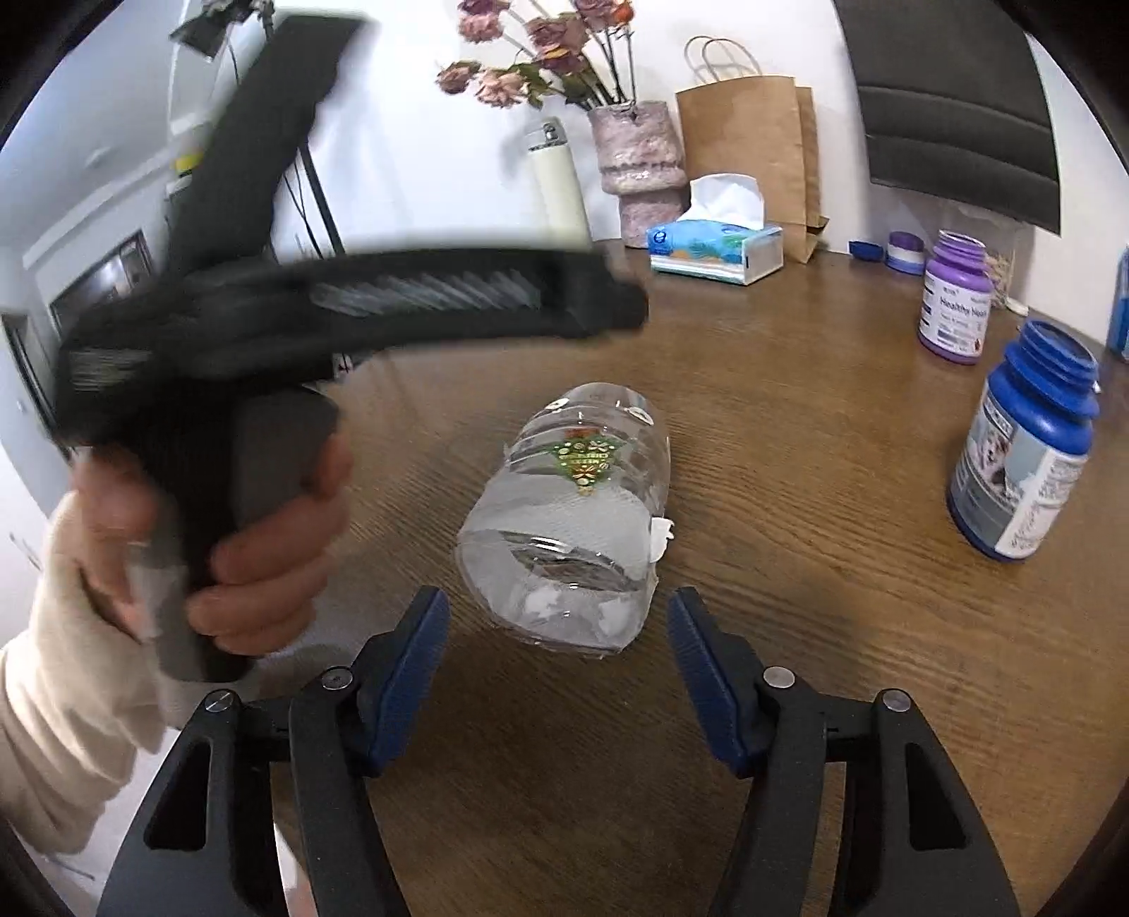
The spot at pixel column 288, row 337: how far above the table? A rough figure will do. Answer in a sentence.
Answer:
Measured up from the table, the spot at pixel column 288, row 337 is at 14 cm.
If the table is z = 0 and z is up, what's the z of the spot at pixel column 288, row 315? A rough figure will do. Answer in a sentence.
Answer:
The spot at pixel column 288, row 315 is 14 cm above the table.
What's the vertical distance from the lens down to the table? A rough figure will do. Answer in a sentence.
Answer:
The lens's height over the table is 15 cm.
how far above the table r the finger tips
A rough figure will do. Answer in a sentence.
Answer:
The fingertips are 4 cm off the table.
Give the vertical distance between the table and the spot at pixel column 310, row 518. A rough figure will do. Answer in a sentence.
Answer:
Relative to the table, the height of the spot at pixel column 310, row 518 is 9 cm.
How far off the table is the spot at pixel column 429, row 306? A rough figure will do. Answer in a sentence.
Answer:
The spot at pixel column 429, row 306 is 13 cm above the table.
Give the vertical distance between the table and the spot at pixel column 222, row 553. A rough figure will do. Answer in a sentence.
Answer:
Measured up from the table, the spot at pixel column 222, row 553 is at 10 cm.
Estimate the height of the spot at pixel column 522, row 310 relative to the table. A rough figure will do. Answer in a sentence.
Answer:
Measured up from the table, the spot at pixel column 522, row 310 is at 12 cm.
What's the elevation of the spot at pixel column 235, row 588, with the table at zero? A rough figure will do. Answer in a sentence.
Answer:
The spot at pixel column 235, row 588 is 9 cm above the table.
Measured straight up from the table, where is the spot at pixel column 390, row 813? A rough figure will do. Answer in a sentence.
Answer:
Relative to the table, the height of the spot at pixel column 390, row 813 is 0 cm.
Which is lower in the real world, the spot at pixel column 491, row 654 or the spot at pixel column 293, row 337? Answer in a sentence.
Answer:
The one that's lower is the spot at pixel column 491, row 654.
